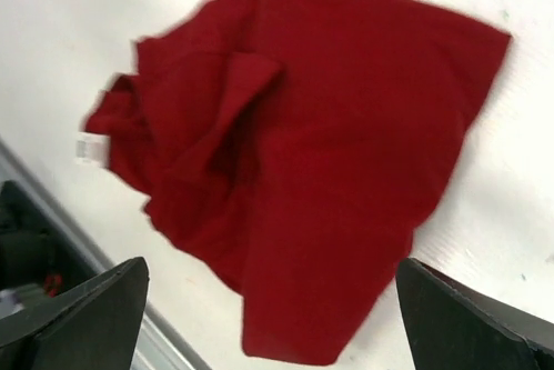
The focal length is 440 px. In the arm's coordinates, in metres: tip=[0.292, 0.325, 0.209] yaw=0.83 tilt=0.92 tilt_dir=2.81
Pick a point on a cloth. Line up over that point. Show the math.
Cloth: at (290, 126)
Going straight down, the gripper lands at: (382, 230)
Offset right in the picture ≈ -0.061 m
Offset up in the picture ≈ 0.069 m
Picture right, in the arm's axes = (cos(yaw), sin(yaw)) = (cos(0.83), sin(0.83)) = (0.675, 0.738)
Picture up, in the arm's axes = (-sin(yaw), cos(yaw)) = (-0.738, 0.675)
Move = offset right × picture right + offset up × picture up = -0.061 × (0.675, 0.738) + 0.069 × (-0.738, 0.675) = (-0.092, 0.002) m
New position = tip + move = (0.292, 0.325) + (-0.092, 0.002) = (0.200, 0.327) m
Length of the move = √((-0.092)² + 0.002²) = 0.092 m
Already lined up (within 0.02 m)? 0.092 ≥ 0.02, so no
